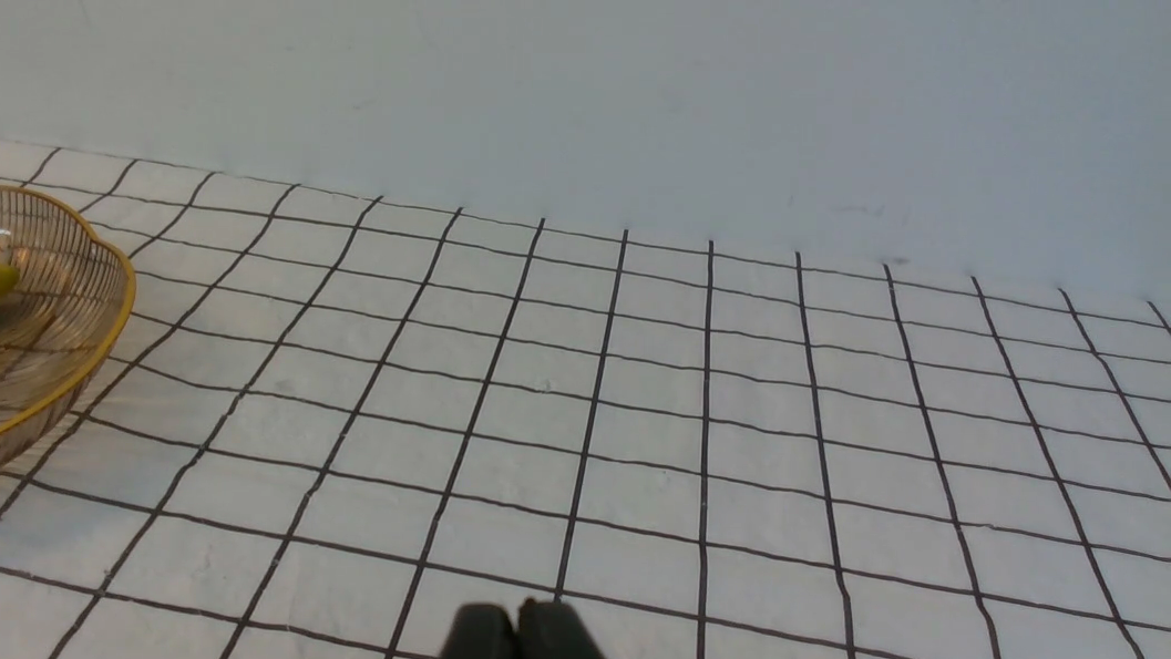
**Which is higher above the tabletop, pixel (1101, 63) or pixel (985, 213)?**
Pixel (1101, 63) is higher.

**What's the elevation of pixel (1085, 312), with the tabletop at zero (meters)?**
Its height is 0.000 m.

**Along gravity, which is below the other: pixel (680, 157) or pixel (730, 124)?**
It's pixel (680, 157).

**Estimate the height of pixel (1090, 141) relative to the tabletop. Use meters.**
Its height is 0.084 m.

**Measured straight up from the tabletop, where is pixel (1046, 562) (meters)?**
It's 0.000 m up.

